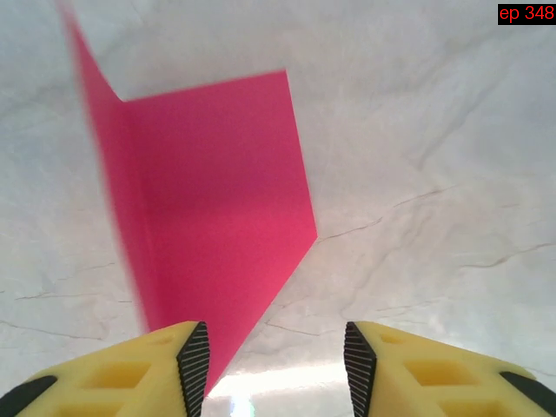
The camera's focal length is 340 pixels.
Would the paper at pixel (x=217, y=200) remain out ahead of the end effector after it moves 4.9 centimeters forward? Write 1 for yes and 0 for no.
1
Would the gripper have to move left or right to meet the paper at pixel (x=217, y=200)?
Left.
